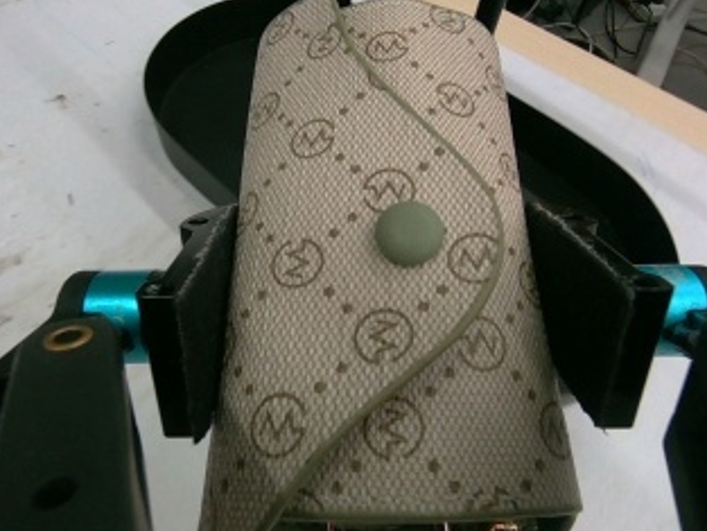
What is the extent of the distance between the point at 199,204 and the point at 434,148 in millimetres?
181

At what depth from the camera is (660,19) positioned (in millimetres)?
1488

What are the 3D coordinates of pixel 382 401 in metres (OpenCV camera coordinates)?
(0.005, 0.021, 0.077)

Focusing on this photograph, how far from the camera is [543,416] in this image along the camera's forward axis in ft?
0.271

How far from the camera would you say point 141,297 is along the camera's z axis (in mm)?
73

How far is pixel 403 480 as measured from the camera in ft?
0.241

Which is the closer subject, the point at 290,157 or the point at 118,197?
the point at 290,157

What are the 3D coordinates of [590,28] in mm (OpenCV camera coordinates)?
(716, -717, 1490)

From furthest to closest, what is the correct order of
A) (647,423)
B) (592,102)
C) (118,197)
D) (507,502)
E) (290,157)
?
(592,102) → (118,197) → (647,423) → (290,157) → (507,502)

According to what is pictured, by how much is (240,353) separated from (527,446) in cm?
5.0

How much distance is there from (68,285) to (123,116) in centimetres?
23.1

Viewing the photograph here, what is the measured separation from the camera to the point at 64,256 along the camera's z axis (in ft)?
0.742

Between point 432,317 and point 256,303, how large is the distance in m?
0.031

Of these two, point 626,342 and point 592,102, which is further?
point 592,102

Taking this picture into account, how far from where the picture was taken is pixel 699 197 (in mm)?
286

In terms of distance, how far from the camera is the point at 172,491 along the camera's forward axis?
0.582 feet

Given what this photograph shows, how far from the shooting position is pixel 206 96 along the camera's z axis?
0.963 ft
